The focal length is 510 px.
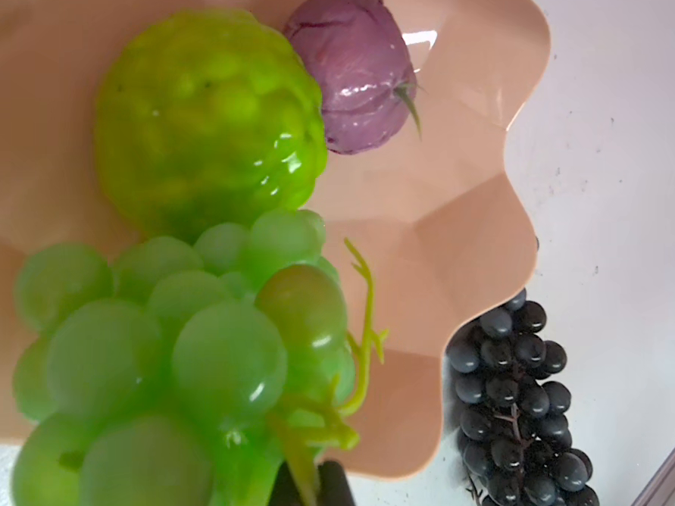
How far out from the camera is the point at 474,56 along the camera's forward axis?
229 millimetres

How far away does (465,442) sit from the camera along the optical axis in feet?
1.154

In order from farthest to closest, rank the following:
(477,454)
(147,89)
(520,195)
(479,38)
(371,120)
(520,195) → (477,454) → (479,38) → (371,120) → (147,89)

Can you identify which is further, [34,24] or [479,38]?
[479,38]

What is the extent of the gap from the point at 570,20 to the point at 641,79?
119 mm

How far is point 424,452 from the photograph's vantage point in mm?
219

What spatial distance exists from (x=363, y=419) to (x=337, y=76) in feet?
0.427

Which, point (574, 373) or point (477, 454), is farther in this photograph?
point (574, 373)

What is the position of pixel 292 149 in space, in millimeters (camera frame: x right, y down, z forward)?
(-14, -29, 146)

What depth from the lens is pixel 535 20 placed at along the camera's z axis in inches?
8.68

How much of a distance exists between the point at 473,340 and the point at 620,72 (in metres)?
0.249

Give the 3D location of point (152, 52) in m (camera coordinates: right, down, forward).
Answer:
(-0.052, -0.053, 0.136)

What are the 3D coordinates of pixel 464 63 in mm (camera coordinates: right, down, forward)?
(57, -82, 230)

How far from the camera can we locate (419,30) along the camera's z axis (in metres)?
0.222

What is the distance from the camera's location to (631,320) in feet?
1.585

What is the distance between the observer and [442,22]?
223mm

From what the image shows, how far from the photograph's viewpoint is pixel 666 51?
0.455 metres

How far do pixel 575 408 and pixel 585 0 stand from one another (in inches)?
11.70

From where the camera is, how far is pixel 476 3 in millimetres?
220

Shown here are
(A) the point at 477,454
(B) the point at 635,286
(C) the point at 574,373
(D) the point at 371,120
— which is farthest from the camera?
(B) the point at 635,286

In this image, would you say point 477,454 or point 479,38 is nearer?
point 479,38

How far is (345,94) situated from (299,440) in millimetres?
120

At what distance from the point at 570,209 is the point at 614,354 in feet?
0.501
